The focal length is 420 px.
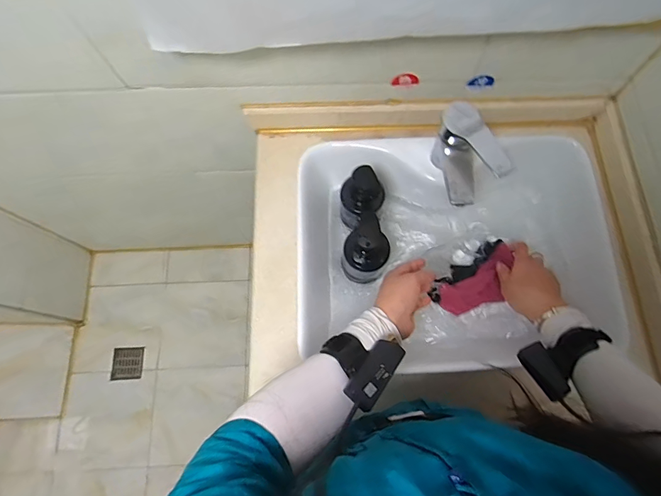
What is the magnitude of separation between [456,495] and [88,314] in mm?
1528

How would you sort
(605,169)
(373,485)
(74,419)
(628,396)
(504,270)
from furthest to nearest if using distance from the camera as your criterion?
(74,419)
(605,169)
(504,270)
(628,396)
(373,485)

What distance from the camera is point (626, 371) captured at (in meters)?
0.455

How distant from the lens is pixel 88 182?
4.531 feet

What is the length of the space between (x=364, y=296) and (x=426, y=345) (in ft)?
0.415

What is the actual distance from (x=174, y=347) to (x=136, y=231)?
429mm

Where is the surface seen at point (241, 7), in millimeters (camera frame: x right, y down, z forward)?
(-118, -324, 573)

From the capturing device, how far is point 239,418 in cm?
37.9

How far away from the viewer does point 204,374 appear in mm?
1508

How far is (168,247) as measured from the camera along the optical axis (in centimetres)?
158.0

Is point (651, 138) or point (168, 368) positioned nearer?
point (651, 138)

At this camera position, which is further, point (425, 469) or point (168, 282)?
point (168, 282)

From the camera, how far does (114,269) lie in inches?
60.29

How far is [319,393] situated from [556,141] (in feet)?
1.816

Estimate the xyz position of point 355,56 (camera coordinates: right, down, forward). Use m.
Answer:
(0.042, -0.317, 0.689)

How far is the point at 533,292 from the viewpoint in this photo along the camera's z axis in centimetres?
56.4

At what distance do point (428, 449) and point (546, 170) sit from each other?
56.0 cm

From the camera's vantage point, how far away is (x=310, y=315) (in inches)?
24.49

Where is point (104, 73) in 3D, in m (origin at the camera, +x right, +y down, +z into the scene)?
(-0.375, -0.291, 0.730)

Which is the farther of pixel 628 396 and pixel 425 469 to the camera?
pixel 628 396

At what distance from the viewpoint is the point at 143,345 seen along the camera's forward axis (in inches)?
59.64

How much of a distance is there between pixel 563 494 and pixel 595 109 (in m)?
0.801

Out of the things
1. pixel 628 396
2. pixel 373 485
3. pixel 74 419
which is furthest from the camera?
pixel 74 419
